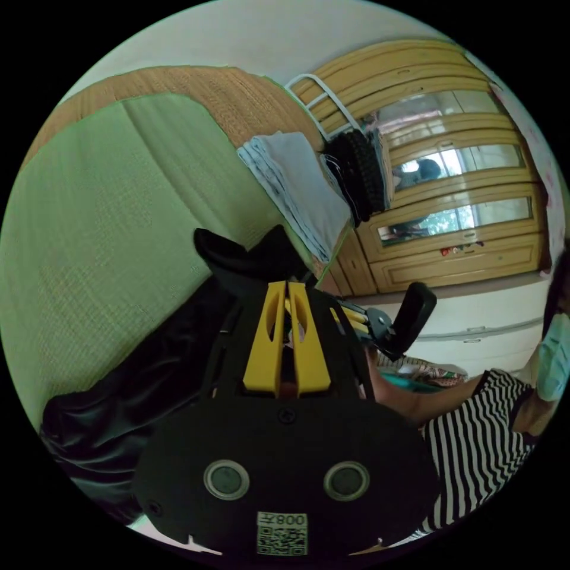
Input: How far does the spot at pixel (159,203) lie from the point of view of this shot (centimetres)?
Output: That's 22.3 centimetres.
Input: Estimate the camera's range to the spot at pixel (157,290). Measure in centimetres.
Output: I'd say 22.1 centimetres.
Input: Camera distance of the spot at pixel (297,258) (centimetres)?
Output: It's about 44.6 centimetres away.
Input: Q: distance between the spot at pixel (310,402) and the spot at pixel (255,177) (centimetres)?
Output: Roughly 48.3 centimetres.
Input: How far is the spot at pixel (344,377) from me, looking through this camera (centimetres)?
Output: The spot at pixel (344,377) sits about 6.4 centimetres away.
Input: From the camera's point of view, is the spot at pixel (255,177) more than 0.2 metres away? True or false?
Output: True
